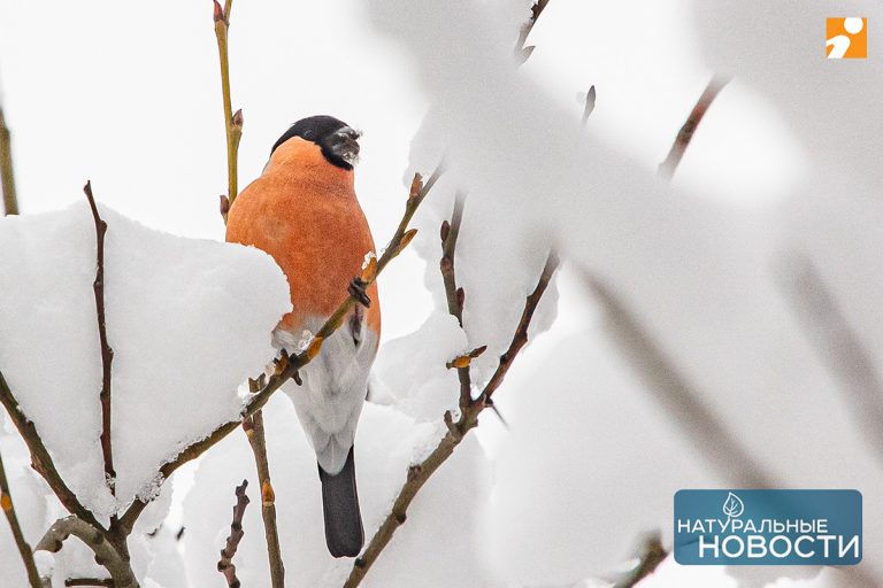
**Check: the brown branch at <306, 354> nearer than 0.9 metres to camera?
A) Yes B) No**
A

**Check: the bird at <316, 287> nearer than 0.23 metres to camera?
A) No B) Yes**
A

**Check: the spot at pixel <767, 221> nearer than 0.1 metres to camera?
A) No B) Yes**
A

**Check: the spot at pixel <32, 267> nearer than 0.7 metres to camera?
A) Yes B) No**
A

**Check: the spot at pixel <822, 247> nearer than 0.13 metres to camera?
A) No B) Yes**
A

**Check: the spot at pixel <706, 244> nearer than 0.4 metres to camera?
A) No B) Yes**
B

